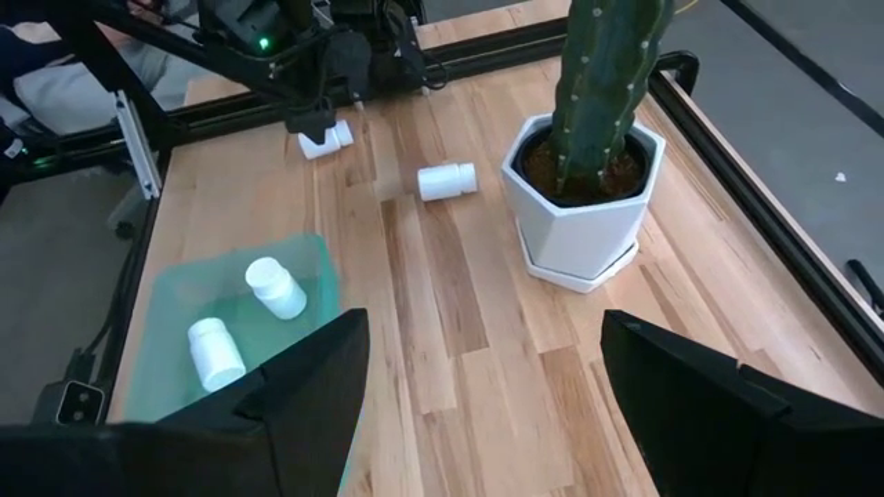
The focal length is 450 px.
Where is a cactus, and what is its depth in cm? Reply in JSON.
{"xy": [615, 26], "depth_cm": 27.8}
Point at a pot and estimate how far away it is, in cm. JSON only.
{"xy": [578, 239], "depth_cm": 39.6}
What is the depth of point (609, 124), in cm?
33.6
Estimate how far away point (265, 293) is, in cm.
45.2
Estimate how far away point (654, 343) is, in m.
0.085
